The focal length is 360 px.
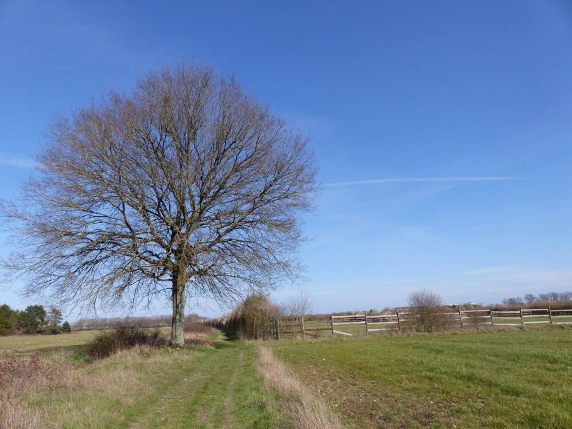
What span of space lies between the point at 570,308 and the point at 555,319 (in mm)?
5754

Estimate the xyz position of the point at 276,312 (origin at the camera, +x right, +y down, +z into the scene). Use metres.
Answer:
(-0.76, 7.83, 28.59)

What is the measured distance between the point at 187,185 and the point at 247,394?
11943 millimetres

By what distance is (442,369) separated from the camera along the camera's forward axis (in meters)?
10.6

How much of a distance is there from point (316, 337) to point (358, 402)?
21.0 metres

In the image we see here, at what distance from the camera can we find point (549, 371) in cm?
952

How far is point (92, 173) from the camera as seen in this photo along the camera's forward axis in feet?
50.2

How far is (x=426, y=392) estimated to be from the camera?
8297 mm

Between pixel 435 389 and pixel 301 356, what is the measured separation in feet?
33.1

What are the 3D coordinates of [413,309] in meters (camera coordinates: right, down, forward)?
(10.30, 7.66, 28.83)

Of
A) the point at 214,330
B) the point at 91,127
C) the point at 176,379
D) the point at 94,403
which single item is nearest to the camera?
the point at 94,403

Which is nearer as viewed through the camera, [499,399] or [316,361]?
[499,399]

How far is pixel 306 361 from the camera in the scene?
1574 cm

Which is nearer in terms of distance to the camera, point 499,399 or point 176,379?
point 499,399

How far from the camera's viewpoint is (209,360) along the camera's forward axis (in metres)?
15.7

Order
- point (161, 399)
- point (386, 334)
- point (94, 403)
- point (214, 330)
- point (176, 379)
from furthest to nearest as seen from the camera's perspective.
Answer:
point (214, 330), point (386, 334), point (176, 379), point (161, 399), point (94, 403)

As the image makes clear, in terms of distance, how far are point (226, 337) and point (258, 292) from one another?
21.9 metres

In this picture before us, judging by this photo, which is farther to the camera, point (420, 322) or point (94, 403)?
point (420, 322)

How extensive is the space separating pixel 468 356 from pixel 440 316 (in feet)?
53.2

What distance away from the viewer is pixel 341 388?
9570 millimetres

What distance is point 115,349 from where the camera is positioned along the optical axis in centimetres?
1641

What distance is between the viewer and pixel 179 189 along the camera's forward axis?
17703mm

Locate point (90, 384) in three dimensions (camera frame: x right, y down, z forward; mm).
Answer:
(-4790, 4161, 8711)
